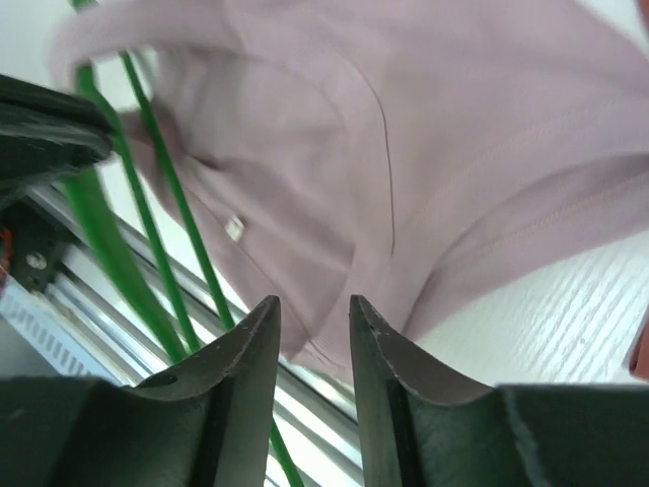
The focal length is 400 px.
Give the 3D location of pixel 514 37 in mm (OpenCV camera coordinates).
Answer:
(90, -100, 187)

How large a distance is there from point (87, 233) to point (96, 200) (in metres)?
0.012

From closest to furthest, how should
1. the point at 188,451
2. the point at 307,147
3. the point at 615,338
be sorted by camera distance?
the point at 188,451 < the point at 615,338 < the point at 307,147

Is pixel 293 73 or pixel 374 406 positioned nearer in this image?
pixel 374 406

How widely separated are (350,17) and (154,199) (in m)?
0.198

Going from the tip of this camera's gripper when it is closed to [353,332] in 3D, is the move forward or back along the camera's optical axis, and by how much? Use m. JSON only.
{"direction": "back", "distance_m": 0.019}

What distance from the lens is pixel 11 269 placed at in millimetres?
364

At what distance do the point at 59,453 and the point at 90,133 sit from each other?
0.114 meters

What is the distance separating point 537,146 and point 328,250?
0.441ft

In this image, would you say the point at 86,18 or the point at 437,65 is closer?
the point at 437,65

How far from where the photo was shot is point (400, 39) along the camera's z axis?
20.1cm

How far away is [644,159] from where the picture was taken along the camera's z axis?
0.512 ft

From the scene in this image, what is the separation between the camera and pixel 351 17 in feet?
0.686

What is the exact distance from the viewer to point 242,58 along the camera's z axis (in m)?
0.256

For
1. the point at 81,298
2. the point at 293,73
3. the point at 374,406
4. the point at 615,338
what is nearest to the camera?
the point at 374,406

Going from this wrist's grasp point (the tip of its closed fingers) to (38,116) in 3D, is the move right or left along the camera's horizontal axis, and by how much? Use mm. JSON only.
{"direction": "left", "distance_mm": 78}

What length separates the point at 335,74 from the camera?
22.1cm

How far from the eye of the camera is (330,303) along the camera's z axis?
26.0 cm

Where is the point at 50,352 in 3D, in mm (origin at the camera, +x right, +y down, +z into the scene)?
(-250, 96, 358)

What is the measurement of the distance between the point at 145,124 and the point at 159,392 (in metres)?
0.282

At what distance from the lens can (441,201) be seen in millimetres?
196

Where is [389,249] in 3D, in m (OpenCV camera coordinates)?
(0.037, 0.001, 0.224)

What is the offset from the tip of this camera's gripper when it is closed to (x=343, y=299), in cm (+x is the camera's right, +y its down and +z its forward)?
(1.5, 1.3, 9.7)

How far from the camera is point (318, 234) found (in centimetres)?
26.1

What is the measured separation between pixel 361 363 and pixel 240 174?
206mm

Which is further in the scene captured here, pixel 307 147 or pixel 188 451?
pixel 307 147

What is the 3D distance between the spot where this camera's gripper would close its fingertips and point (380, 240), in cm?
8.9
